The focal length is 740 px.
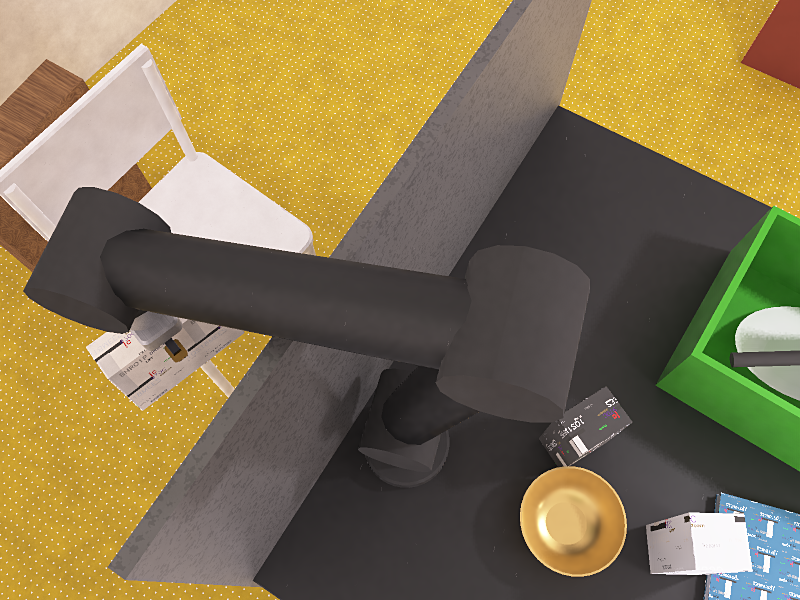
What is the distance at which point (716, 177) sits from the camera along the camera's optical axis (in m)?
2.374

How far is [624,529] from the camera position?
1098mm

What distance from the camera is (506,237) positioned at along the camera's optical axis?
1.346 m

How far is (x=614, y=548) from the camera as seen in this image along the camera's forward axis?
3.615ft

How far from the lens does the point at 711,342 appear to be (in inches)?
49.74

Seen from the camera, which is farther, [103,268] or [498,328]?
[103,268]

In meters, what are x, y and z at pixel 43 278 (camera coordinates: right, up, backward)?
(-0.340, 0.021, -0.702)

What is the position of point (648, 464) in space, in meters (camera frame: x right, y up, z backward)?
(0.402, -0.266, -1.191)

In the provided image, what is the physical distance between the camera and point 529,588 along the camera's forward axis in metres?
1.123

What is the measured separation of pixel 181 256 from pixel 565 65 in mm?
872

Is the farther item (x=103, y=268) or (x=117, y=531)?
(x=117, y=531)

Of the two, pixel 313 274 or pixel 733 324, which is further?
pixel 733 324

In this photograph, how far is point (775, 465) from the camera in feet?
3.896

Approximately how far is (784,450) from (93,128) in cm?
143.3

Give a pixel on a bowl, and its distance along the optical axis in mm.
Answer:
[573,521], 1155 mm

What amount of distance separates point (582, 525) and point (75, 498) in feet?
4.844

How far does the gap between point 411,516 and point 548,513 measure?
8.51 inches

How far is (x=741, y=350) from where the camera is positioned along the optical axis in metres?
1.199
